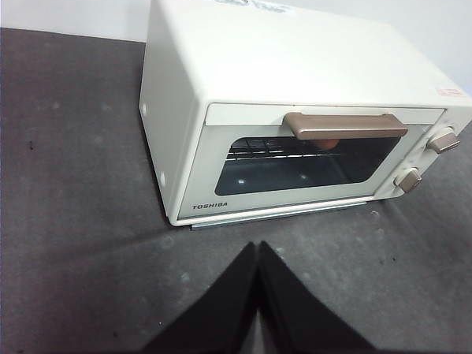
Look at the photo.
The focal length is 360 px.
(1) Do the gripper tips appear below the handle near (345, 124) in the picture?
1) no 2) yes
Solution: 2
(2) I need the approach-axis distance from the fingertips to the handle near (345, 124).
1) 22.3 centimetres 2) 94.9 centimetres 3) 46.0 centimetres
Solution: 1
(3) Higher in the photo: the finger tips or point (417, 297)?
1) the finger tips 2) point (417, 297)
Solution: 1
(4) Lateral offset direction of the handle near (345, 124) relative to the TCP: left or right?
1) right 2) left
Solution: 1
